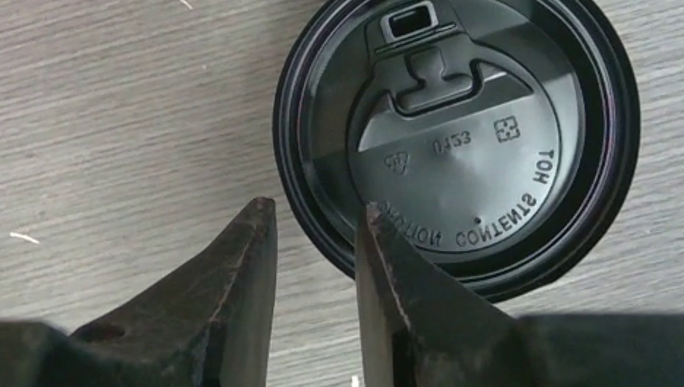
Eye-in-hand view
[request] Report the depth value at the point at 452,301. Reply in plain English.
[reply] Seen from the camera, the point at 452,301 lies at a depth of 9.0 centimeters.
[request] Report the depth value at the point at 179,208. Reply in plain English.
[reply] Seen from the camera, the point at 179,208 lies at a depth of 21.0 centimeters.
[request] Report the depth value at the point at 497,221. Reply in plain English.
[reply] Seen from the camera, the point at 497,221 lies at a depth of 17.2 centimeters.
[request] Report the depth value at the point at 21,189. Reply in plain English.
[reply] Seen from the camera, the point at 21,189 lies at a depth of 20.5 centimeters.
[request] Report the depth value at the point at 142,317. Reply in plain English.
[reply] Seen from the camera, the point at 142,317 lies at a depth of 8.2 centimeters.
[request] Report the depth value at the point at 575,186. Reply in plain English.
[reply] Seen from the camera, the point at 575,186 lies at a depth of 16.8 centimeters.
